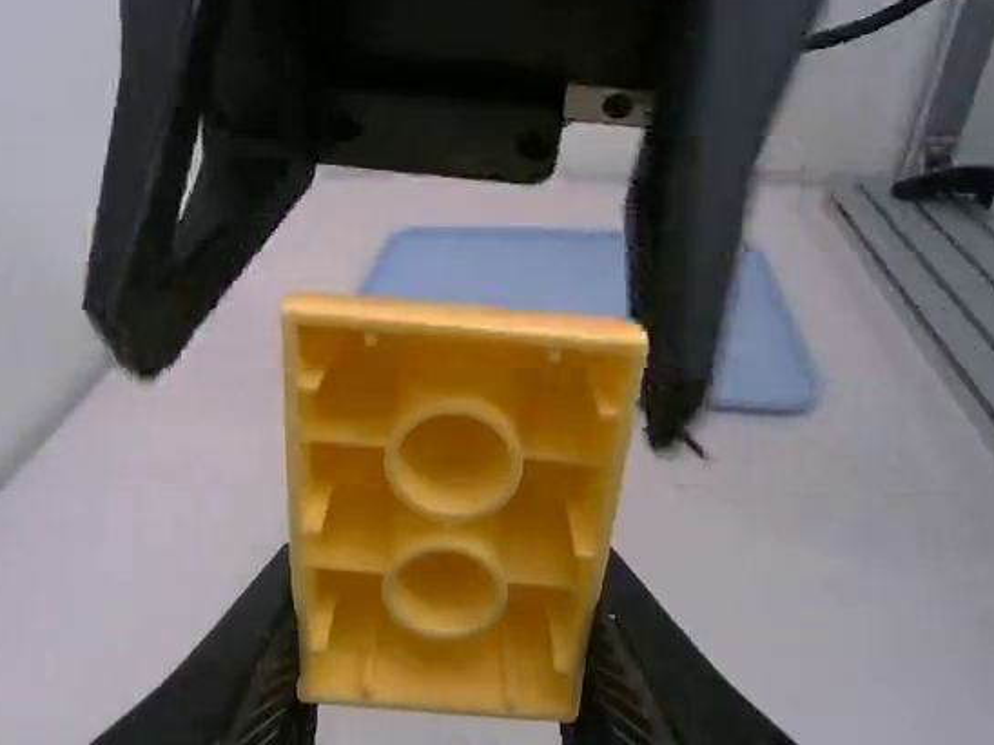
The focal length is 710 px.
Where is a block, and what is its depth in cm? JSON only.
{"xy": [456, 435], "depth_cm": 7.2}
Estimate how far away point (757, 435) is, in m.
0.502
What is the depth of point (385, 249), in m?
0.771
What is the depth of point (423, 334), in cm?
6.5
